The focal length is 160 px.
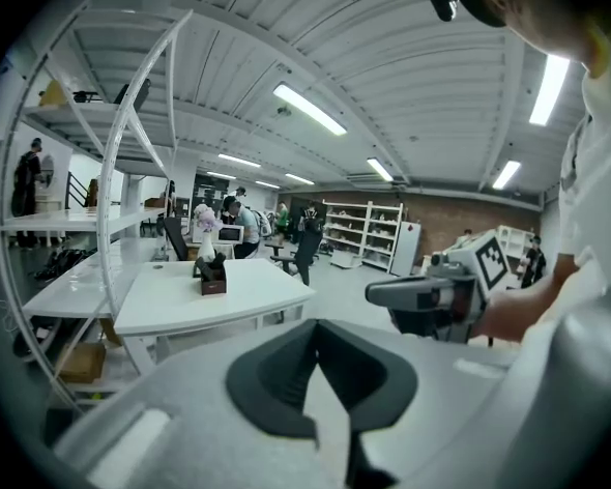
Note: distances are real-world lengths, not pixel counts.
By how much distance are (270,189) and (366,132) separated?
167.80 inches

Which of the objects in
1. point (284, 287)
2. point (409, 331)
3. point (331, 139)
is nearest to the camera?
point (409, 331)

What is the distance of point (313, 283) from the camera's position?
2.857m

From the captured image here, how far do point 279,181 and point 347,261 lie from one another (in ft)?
12.828

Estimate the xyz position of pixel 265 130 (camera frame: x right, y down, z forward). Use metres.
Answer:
(-0.864, -2.434, 2.836)

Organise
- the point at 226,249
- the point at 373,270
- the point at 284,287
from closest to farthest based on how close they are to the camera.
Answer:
the point at 284,287
the point at 226,249
the point at 373,270

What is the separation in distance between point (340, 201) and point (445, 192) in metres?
3.354

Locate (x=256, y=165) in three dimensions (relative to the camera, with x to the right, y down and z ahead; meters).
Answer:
(-1.447, -2.312, 4.173)

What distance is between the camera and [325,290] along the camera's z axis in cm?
262.4

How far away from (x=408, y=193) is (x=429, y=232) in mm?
1333

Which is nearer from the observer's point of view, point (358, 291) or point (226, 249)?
point (226, 249)

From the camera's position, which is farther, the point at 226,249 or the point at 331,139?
the point at 331,139

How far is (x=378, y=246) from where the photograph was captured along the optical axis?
4.488m

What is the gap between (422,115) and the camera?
153.6 cm

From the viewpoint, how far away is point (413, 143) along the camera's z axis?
2268 millimetres

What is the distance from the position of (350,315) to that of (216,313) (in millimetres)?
1880

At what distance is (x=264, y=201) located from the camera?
5.619 metres

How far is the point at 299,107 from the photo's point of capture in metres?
1.594

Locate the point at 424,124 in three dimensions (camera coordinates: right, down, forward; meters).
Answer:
(1.844, -1.883, 1.700)

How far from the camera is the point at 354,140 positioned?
2762mm

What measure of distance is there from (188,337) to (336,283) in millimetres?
2532

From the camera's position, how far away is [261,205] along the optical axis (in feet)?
18.204

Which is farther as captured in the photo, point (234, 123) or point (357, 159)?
point (357, 159)
